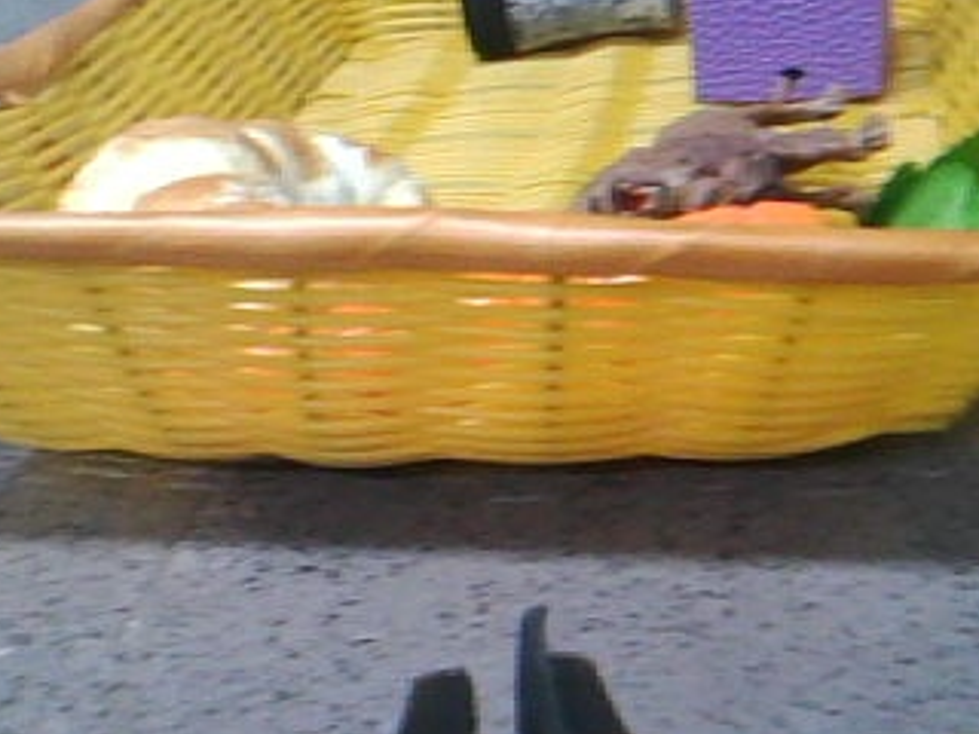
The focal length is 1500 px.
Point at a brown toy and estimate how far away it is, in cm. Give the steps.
Position in the image: (723, 154)
Endpoints: (611, 163), (868, 154)
Size in the image = sqrt((868 - 611)^2 + (163 - 154)^2) = 257 px
Actual size ≈ 6.2 cm
Distance = focal length * actual size / size in the image = 1500 * 6.2 / 257 = 36.2 cm
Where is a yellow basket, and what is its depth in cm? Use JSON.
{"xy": [494, 328], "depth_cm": 25.9}
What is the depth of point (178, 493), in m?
0.32
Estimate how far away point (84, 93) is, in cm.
44.6
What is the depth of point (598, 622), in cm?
26.7
